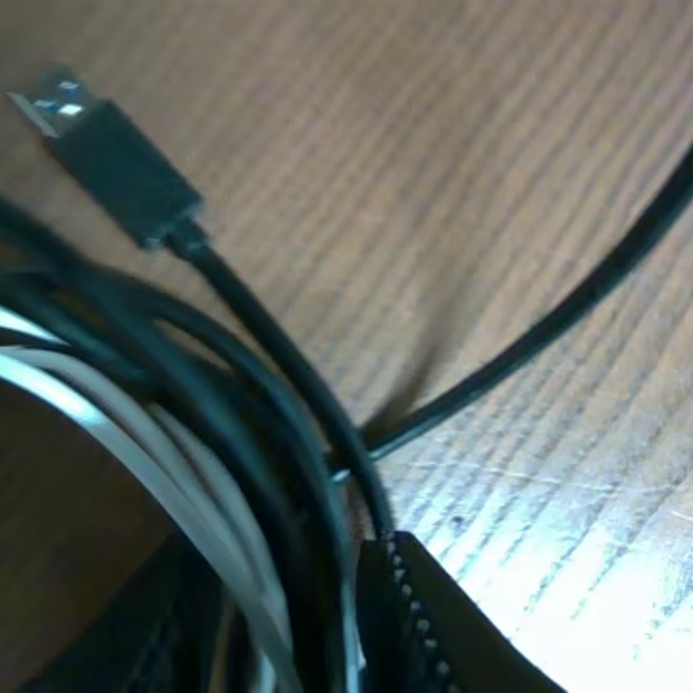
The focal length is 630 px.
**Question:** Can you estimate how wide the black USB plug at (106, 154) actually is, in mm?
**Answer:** Roughly 16 millimeters.

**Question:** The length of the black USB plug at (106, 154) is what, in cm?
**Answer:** Roughly 4 centimeters.

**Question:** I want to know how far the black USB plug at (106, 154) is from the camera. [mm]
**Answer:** Roughly 122 millimeters.

